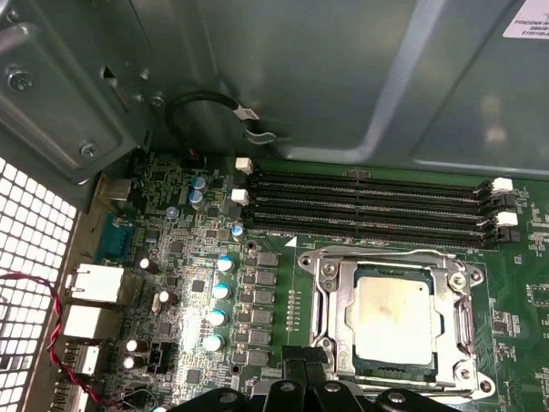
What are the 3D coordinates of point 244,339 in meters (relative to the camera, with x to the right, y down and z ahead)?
(-0.016, 0.070, 0.188)

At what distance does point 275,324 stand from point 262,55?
0.133 meters

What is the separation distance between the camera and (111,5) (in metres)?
0.131

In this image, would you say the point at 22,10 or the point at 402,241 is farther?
the point at 402,241

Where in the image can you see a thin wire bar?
[384,252]

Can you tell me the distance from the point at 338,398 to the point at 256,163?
0.142 m

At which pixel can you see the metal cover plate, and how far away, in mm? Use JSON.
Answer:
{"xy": [449, 323], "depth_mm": 183}

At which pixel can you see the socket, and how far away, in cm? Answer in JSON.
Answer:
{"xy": [325, 319], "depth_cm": 18.8}

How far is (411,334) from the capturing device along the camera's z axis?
18.1 centimetres

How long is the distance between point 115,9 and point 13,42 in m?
0.041

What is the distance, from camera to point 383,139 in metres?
0.200

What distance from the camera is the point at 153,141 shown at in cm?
22.0

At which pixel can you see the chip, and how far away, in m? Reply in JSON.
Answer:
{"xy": [391, 319], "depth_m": 0.184}

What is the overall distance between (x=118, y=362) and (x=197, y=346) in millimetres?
41

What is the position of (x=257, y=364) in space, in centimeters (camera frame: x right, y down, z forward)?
(-0.9, 8.0, 18.0)

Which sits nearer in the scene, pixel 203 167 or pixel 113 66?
pixel 113 66

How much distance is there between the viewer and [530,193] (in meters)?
0.216

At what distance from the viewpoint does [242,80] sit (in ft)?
0.559

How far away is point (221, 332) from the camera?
191 mm

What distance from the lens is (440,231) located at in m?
0.205

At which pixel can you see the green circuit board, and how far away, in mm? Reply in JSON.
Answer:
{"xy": [193, 260], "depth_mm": 206}

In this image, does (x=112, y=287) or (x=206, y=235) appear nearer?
(x=112, y=287)
